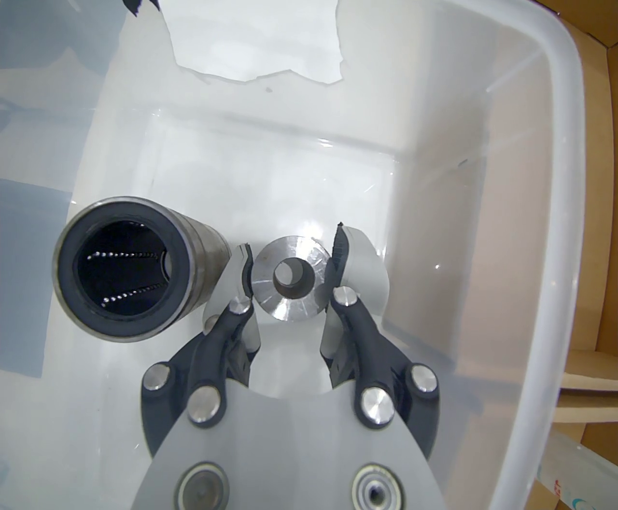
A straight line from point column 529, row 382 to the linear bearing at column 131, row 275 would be 153 mm long.
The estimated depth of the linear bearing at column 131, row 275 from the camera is 103 mm.
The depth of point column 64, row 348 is 139 mm.
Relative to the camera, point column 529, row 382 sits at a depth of 62 mm.
